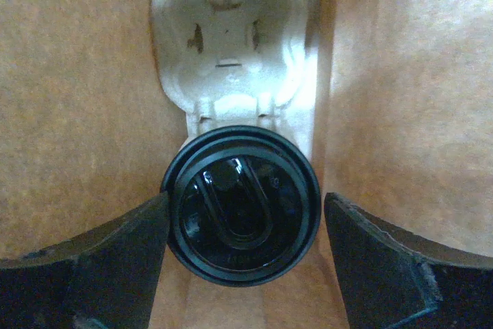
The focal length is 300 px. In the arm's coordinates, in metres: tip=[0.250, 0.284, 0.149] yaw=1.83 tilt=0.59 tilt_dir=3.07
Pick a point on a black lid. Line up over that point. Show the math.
Black lid: pixel (240, 184)
Going straight down, the gripper lands at: (247, 198)
Offset right in the image ≈ -0.003 m
Offset up in the image ≈ 0.008 m
Image right, in the arm's axes = (cos(yaw), sin(yaw)) = (cos(1.83), sin(1.83)) = (-0.256, 0.967)
Image up, in the arm's axes = (-sin(yaw), cos(yaw)) = (-0.967, -0.256)
Move = offset right × image right + offset up × image up = -0.003 × (-0.256, 0.967) + 0.008 × (-0.967, -0.256) = (-0.007, -0.005) m
Goal = tip + move = (0.250, 0.284) + (-0.007, -0.005) = (0.243, 0.279) m
Distance to move = √((-0.007)² + (-0.005)²) = 0.009 m
Lined up before the move (within 0.02 m)? 0.009 < 0.02, so yes
